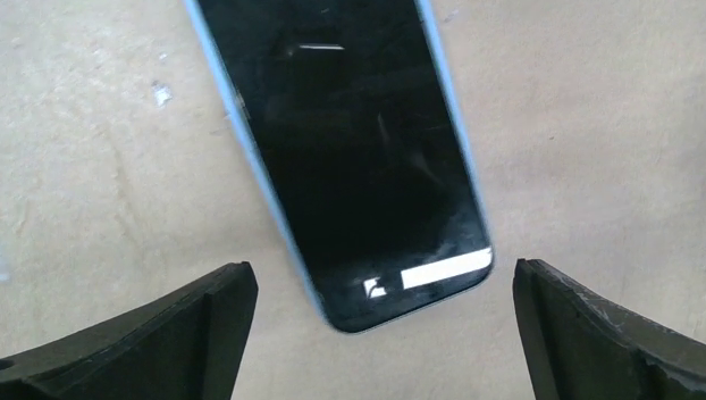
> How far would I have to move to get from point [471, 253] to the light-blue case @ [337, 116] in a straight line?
7.6 cm
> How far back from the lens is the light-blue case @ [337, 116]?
17.1 cm
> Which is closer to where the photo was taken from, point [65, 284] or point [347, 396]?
point [65, 284]
